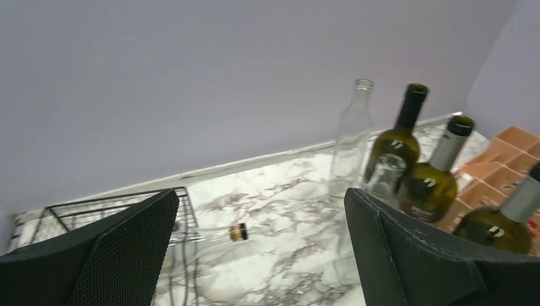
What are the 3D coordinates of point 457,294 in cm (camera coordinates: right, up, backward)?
(4.0, -3.0, -6.0)

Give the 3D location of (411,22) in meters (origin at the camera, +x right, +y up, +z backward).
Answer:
(0.305, 0.280, -0.627)

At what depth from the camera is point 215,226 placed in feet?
1.881

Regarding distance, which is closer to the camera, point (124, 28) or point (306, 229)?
point (124, 28)

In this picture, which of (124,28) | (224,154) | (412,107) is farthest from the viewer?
(224,154)

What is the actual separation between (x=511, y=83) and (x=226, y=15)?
735 millimetres

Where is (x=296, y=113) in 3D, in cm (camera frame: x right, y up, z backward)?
(6.3, 9.1, -68.9)

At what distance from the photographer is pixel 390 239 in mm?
94

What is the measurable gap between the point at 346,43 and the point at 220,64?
0.267 meters

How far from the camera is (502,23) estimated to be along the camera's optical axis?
71.3cm

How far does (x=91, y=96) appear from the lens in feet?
1.688

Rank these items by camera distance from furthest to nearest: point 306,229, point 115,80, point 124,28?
point 306,229 → point 115,80 → point 124,28

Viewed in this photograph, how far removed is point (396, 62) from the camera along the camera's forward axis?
68.6 cm

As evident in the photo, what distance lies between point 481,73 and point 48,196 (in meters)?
1.118

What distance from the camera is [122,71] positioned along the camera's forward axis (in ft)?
1.652

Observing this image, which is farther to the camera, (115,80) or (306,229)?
(306,229)

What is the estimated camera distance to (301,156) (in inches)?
28.79

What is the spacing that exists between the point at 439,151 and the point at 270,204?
348mm

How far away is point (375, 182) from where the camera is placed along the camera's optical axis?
1.146ft

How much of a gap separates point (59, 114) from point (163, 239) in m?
0.515

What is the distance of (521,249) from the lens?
1.044 ft

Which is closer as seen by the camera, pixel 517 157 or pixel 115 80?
pixel 115 80

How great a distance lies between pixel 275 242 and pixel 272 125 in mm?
270
